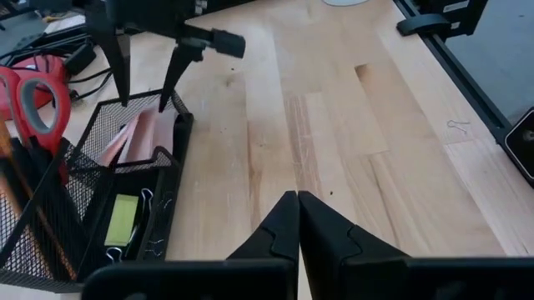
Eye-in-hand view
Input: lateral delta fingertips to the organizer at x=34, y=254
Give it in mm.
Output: With respect to the gripper tips, the lateral displacement of the organizer at x=34, y=254 is 189 mm left.
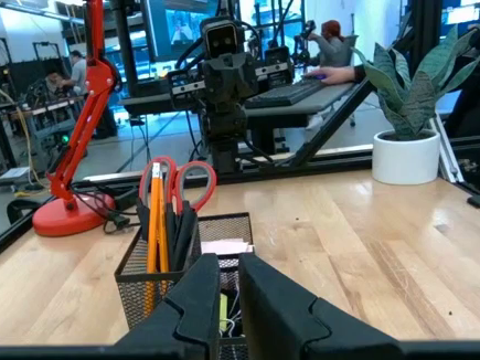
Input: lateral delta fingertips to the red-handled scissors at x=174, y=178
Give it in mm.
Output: With respect to the gripper tips, the lateral displacement of the red-handled scissors at x=174, y=178 is 27 mm left.
